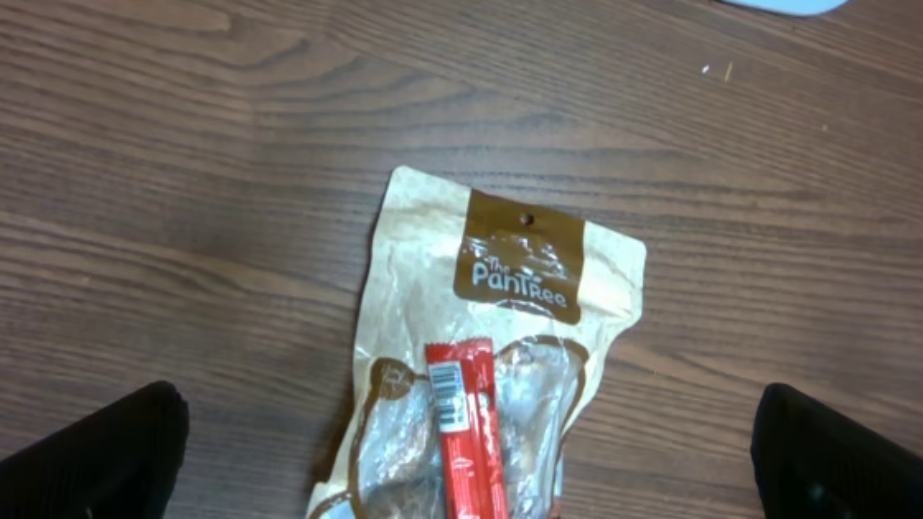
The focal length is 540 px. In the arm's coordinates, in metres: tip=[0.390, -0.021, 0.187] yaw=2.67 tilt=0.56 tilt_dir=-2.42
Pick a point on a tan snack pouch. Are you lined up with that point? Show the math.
Tan snack pouch: at (496, 269)
Spot straight below the gripper: (379, 313)
Offset right in the picture ~ 0.059 m
Offset up in the picture ~ 0.022 m
Picture right, in the arm's axes = (cos(yaw), sin(yaw)) = (cos(2.67), sin(2.67)) = (-0.891, 0.454)
Picture up, in the arm's axes = (-sin(yaw), cos(yaw)) = (-0.454, -0.891)
Move = offset right * picture right + offset up * picture up = 0.059 * (-0.891, 0.454) + 0.022 * (-0.454, -0.891) = (-0.063, 0.007) m
Goal = tip + move = (0.390, -0.021) + (-0.063, 0.007) = (0.327, -0.014) m
Length of the move = sqrt((-0.063)**2 + 0.007**2) = 0.063 m
Lined up (within 0.02 m)? 0.063 >= 0.02, so no
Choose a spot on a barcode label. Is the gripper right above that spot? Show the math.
Barcode label: at (445, 371)
Spot straight below the gripper: (379, 313)
Offset right in the picture ~ 0.032 m
Offset up in the picture ~ -0.027 m
Picture right, in the arm's axes = (cos(yaw), sin(yaw)) = (cos(2.67), sin(2.67)) = (-0.891, 0.454)
Picture up, in the arm's axes = (-sin(yaw), cos(yaw)) = (-0.454, -0.891)
Move = offset right * picture right + offset up * picture up = 0.032 * (-0.891, 0.454) + (-0.027) * (-0.454, -0.891) = (-0.016, 0.039) m
Goal = tip + move = (0.390, -0.021) + (-0.016, 0.039) = (0.374, 0.018) m
Length of the move = sqrt((-0.016)**2 + 0.039**2) = 0.042 m
Lined up (within 0.02 m)? 0.042 >= 0.02, so no
